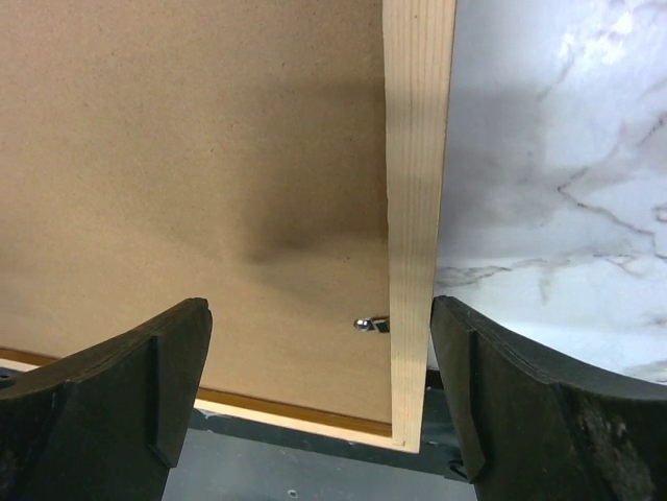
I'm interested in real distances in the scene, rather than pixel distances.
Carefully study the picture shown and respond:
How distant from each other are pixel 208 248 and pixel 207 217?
17mm

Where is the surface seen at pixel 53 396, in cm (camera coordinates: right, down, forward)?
(-4.7, 2.4, 6.7)

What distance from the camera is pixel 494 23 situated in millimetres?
107

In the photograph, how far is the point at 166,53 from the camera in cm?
12.8

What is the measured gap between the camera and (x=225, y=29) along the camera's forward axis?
0.392 ft

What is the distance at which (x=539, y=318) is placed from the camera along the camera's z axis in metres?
0.179

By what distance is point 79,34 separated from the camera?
13.1cm

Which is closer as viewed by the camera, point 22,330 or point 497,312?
point 497,312

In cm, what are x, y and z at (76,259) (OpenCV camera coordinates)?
(-13.3, 0.3, 20.7)

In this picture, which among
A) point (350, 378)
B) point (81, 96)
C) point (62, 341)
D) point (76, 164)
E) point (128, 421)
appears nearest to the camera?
point (128, 421)

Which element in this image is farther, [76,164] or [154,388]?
[76,164]

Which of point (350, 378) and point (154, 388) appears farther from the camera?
point (350, 378)

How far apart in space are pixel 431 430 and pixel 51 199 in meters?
0.252

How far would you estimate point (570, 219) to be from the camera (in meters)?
0.142

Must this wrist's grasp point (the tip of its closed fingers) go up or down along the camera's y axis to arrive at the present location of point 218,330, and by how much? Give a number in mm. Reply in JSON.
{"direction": "down", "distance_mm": 21}

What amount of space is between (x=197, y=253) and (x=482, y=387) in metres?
0.132

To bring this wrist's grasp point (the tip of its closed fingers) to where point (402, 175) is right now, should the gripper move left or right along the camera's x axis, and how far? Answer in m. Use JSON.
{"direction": "right", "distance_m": 0.025}

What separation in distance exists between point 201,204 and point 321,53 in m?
0.078

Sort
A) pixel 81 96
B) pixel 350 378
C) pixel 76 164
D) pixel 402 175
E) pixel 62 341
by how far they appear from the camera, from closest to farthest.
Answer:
pixel 402 175, pixel 81 96, pixel 76 164, pixel 350 378, pixel 62 341

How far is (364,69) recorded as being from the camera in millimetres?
116

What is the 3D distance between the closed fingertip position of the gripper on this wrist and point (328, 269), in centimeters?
2.4

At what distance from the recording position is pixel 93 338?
0.254m

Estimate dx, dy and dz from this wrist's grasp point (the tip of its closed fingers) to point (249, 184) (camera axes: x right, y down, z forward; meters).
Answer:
(-0.026, -0.045, 0.003)

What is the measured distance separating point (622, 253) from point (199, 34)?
0.161m

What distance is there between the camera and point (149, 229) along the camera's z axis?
0.592 feet

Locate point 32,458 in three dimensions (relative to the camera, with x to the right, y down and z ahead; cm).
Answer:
(-4.7, 3.2, 6.3)

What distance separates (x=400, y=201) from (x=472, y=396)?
0.192ft
